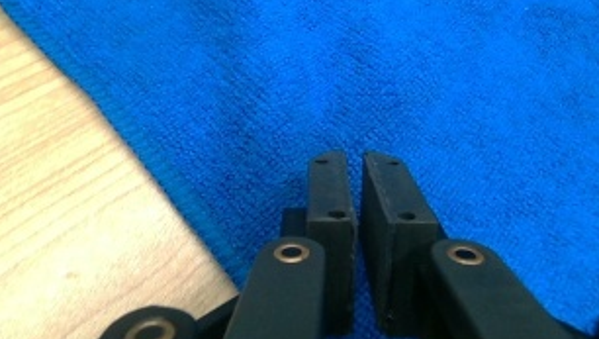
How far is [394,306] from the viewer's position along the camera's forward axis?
0.080 meters

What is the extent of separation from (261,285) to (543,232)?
115mm

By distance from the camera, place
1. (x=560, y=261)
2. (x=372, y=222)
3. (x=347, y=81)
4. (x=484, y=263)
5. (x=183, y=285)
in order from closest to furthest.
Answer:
1. (x=484, y=263)
2. (x=372, y=222)
3. (x=183, y=285)
4. (x=560, y=261)
5. (x=347, y=81)

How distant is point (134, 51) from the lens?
0.473 ft

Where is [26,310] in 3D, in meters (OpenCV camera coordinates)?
(-0.075, 0.039, 0.119)

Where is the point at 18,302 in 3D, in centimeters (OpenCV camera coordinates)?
(-7.8, 3.7, 12.0)

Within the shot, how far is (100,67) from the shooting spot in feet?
0.460

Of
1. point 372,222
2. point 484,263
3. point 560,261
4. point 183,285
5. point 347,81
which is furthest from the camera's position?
point 347,81

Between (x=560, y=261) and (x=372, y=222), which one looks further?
(x=560, y=261)

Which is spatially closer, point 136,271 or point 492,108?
point 136,271

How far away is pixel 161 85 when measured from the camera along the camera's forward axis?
13.9 centimetres

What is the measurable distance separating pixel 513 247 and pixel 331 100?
0.079m

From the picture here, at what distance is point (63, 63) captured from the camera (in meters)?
0.139

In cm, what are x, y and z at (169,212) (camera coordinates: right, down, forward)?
(-3.6, 1.2, 11.9)

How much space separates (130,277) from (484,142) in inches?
5.19

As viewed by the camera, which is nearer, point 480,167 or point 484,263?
point 484,263

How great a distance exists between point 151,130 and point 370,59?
0.087 m

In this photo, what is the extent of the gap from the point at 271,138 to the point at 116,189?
1.96 inches

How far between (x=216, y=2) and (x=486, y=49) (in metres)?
0.113

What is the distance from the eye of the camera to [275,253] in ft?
0.230

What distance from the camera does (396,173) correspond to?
93mm

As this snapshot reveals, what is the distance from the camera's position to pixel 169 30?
0.150 m

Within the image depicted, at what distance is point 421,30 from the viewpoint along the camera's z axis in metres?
0.174
